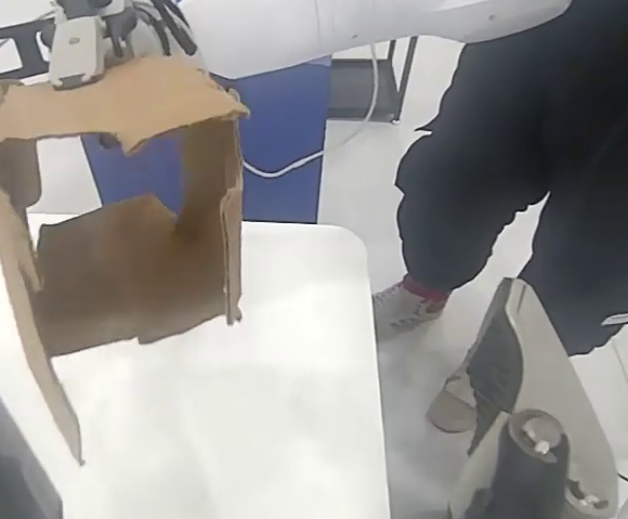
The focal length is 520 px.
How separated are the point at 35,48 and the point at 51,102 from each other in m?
0.154

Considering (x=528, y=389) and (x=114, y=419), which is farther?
(x=114, y=419)

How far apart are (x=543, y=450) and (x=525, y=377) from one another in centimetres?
2.0

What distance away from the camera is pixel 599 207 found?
27.12 inches

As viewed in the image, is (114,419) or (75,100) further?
(114,419)

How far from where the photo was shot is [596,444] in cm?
9.0

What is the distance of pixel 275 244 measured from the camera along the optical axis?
697mm

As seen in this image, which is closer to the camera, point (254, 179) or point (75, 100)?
point (75, 100)

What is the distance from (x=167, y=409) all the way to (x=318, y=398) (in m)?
0.162

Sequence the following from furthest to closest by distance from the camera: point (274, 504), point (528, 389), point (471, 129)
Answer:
point (471, 129)
point (274, 504)
point (528, 389)

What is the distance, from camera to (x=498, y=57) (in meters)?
0.688

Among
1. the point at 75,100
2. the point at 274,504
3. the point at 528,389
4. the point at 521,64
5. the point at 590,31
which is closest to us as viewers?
the point at 528,389

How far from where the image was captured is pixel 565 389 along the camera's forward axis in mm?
99

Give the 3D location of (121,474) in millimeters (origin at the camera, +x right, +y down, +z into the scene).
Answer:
(-187, 210, 485)

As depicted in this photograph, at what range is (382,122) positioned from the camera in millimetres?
2062

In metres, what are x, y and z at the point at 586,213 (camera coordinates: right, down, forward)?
(0.352, -0.059, 0.708)

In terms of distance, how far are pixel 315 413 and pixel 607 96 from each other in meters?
0.467

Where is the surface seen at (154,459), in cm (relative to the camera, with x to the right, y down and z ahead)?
(-15.8, 19.9, 49.7)

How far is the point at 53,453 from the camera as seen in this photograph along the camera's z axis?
0.489 m

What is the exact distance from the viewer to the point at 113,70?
22.0 centimetres

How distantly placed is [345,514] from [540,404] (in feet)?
1.451

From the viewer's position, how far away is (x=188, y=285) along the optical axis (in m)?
0.183

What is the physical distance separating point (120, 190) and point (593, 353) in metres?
1.265
